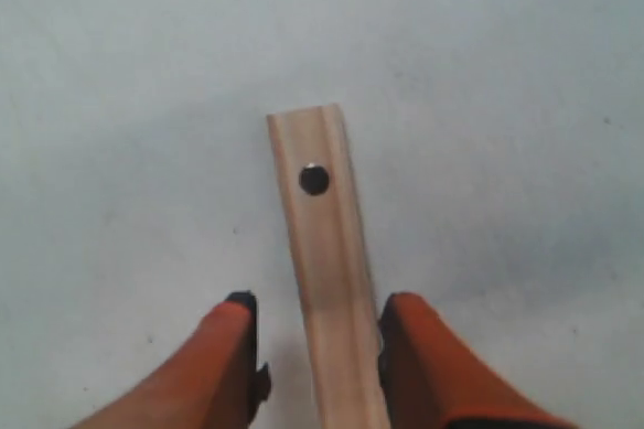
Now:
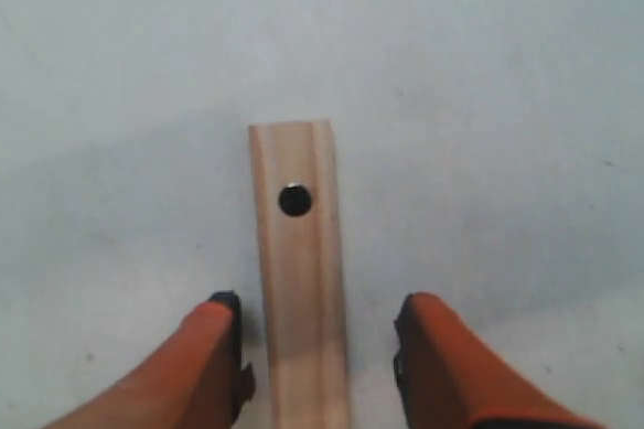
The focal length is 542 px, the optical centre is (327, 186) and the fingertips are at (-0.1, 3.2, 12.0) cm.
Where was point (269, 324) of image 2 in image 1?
[303, 297]
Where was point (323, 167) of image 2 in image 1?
[336, 148]
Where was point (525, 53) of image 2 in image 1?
[513, 27]
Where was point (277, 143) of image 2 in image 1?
[293, 130]
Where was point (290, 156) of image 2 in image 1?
[306, 140]
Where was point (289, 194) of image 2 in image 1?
[308, 175]
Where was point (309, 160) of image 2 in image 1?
[323, 143]
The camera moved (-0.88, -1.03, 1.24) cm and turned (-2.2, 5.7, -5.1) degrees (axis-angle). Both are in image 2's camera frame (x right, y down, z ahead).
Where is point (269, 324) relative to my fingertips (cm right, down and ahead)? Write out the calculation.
Same point in image 1: (303, 297)
Lens distortion: small
With the camera's turn undone = (303, 297) rotated by (2.2, -5.7, 5.1) degrees = (240, 272)
Disparity in y = 272 - 324 = -52 px
Pixels from centre = 272 - 186 = 86 px
Depth = (focal length × move down - pixels from centre × move ahead) / disparity = (542 × (-1.03) - 86 × 1.24) / (-52) = (-558.26 - 106.64) / (-52) = -664.9 / (-52) = 12.8 cm
Right of the camera = (x - centre x) × depth / focal length = (269 - 327) × 12.8 / 542 = -1.4 cm
Down from the camera = (y - centre y) × depth / focal length = (324 - 186) × 12.8 / 542 = 3.3 cm
From the fingertips = (right, down, depth) - fingertips = (-1.4, 3.3, 12.8) - (-0.1, 3.2, 12.0) = (-1.3, 0.1, 0.8) cm
Would the fingertips close on that exact spot? maybe
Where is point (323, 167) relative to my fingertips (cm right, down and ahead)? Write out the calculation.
Same point in image 1: (336, 148)
Lens distortion: small
With the camera's turn undone = (336, 148) rotated by (2.2, -5.7, 5.1) degrees = (286, 125)
Disparity in y = 125 - 167 = -42 px
Pixels from centre = 125 - 186 = -61 px
Depth = (focal length × move down - pixels from centre × move ahead) / disparity = (542 × (-1.03) - (-61) × 1.24) / (-42) = (-558.26 - (-75.64)) / (-42) = -482.62 / (-42) = 11.5 cm
Right of the camera = (x - centre x) × depth / focal length = (323 - 327) × 11.5 / 542 = -0.1 cm
Down from the camera = (y - centre y) × depth / focal length = (167 - 186) × 11.5 / 542 = -0.4 cm
From the fingertips = (right, down, depth) - fingertips = (-0.1, -0.4, 11.5) - (-0.1, 3.2, 12.0) = (0.0, -3.6, -0.5) cm
Would the fingertips close on that exact spot? no
